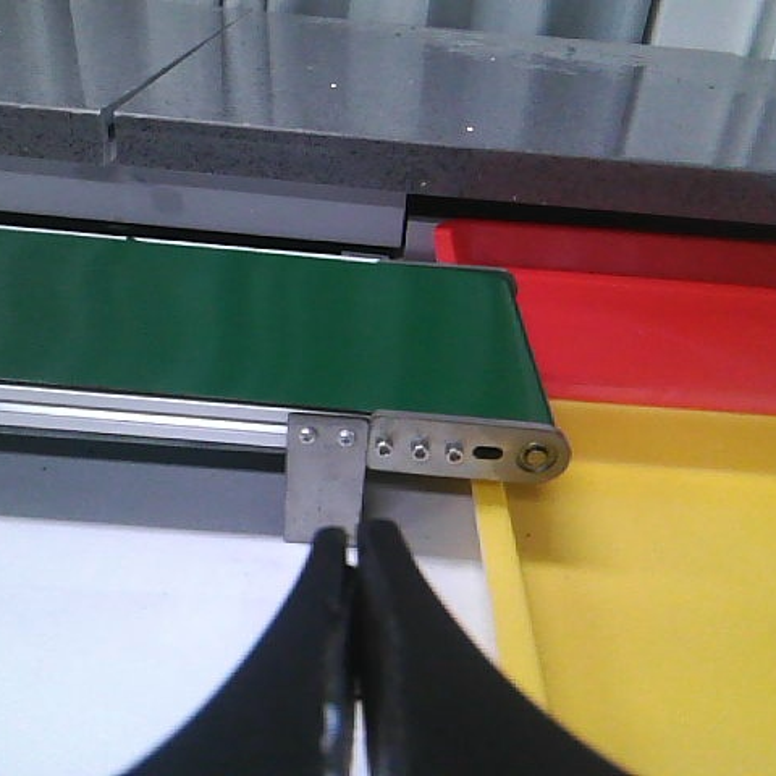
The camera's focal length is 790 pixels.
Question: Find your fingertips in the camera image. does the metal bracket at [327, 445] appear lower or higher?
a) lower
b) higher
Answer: b

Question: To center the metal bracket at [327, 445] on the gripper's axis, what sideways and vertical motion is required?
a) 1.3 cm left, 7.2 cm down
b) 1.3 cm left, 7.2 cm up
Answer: a

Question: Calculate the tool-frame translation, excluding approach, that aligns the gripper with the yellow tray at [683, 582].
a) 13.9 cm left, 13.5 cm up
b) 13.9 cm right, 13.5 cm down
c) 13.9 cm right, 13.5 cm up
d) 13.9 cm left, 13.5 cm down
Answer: b

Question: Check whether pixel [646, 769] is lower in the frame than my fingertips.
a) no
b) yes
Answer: b

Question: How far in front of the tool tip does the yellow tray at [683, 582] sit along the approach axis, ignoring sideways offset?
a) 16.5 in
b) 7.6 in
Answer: b

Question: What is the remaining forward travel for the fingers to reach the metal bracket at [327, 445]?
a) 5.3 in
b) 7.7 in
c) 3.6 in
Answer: b

